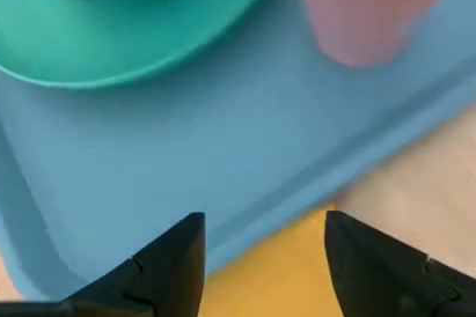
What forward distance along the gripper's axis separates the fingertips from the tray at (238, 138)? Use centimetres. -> About 12.2 centimetres.
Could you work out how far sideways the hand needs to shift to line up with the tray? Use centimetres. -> Left: 0.5 centimetres.
